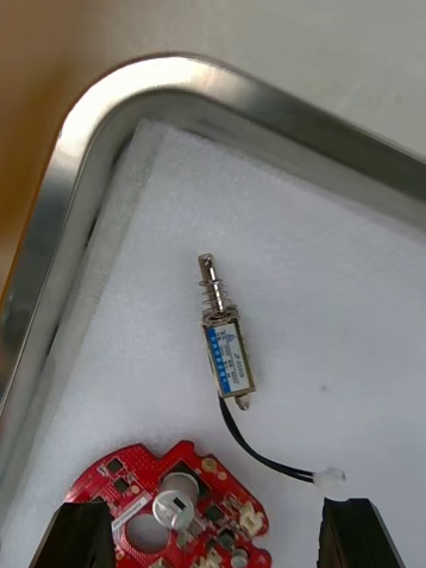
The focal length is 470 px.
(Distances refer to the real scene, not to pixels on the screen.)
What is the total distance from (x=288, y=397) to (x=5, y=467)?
0.383ft

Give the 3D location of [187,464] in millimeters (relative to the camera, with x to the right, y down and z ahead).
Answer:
(-10, 74, 188)

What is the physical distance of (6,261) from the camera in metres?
0.180

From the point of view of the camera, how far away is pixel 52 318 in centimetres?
16.7

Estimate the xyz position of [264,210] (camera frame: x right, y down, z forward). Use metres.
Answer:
(0.019, -0.027, 0.172)

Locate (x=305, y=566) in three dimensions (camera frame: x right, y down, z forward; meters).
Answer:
(0.042, 0.128, 0.208)

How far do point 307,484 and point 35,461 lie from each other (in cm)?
11.6

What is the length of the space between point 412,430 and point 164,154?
0.149 meters

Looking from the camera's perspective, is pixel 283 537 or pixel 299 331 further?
pixel 283 537

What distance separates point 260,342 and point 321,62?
0.105m

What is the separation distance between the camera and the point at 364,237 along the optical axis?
17.5 centimetres

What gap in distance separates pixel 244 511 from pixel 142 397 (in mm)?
62

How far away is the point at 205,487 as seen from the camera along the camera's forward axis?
7.41 inches

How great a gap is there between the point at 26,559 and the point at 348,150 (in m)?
0.216

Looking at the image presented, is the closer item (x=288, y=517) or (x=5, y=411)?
(x=5, y=411)

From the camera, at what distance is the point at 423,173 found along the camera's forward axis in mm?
141

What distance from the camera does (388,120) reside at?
169mm

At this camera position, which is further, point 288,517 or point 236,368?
point 288,517

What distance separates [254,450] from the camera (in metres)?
0.194

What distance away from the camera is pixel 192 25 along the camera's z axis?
16.3 cm

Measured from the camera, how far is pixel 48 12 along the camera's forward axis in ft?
0.531
